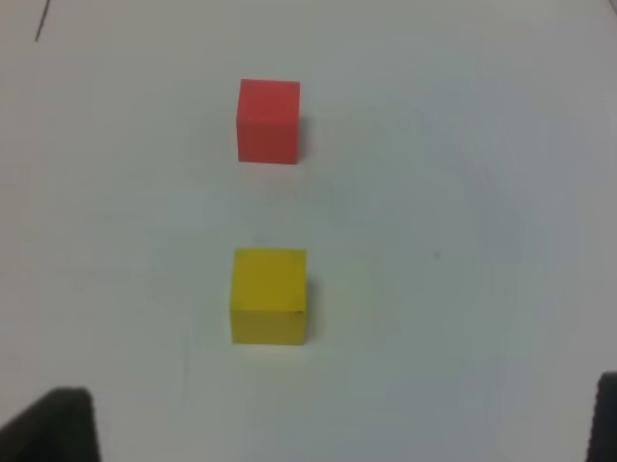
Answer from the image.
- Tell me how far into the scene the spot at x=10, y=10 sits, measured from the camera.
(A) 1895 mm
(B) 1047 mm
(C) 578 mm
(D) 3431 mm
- C
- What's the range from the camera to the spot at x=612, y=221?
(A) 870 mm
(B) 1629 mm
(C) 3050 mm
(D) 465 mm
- D
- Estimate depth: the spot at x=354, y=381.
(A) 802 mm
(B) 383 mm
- B
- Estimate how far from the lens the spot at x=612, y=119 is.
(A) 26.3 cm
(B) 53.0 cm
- B
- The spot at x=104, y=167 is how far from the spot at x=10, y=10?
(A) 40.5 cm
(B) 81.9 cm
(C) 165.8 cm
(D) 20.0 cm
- D
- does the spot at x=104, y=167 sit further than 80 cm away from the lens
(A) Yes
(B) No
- B
